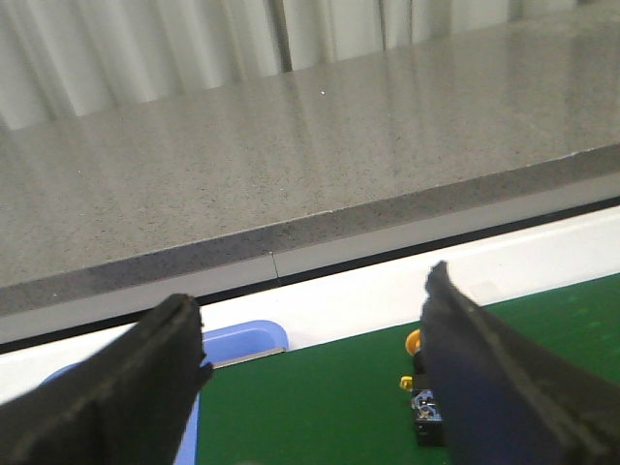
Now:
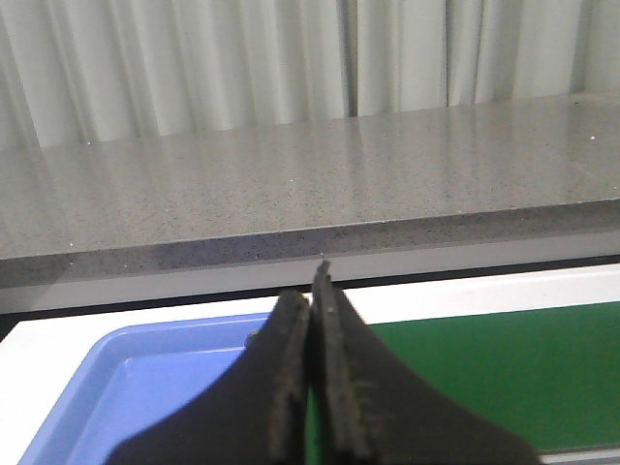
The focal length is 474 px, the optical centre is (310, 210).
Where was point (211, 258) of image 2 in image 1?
[150, 274]
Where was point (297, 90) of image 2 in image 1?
[223, 49]
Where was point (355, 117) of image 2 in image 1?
[290, 72]
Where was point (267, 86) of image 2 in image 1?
[189, 48]
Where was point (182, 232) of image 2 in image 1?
[112, 249]
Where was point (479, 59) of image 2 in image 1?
out of view
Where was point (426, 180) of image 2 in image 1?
[371, 151]
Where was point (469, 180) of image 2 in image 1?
[415, 147]
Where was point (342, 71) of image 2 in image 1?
[269, 23]
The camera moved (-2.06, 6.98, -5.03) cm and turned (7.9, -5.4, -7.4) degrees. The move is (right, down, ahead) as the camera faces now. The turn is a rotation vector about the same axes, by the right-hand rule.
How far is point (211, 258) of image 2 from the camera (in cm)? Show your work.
Same point in image 1: (150, 274)
Lens distortion: small
With the camera's turn undone = (150, 274) rotated by (-7.9, 5.4, 7.4) degrees = (184, 321)
Disparity in y = 321 - 258 = 63 px
Pixels from centre = 321 - 210 = 111 px
Depth = (focal length * move down - pixels from centre * move ahead) / disparity = (474 * 6.98 - 111 * (-5.03)) / 63 = (3308.52 - (-558.33)) / 63 = 3866.85 / 63 = 61.4 cm
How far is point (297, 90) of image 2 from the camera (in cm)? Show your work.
Same point in image 1: (223, 49)
Lens distortion: small
With the camera's turn undone = (223, 49) rotated by (-7.9, 5.4, 7.4) degrees = (287, 114)
Disparity in y = 114 - 90 = 24 px
Pixels from centre = 114 - 210 = -96 px
Depth = (focal length * move down - pixels from centre * move ahead) / disparity = (474 * 6.98 - (-96) * (-5.03)) / 24 = (3308.52 - 482.88) / 24 = 2825.64 / 24 = 117.7 cm
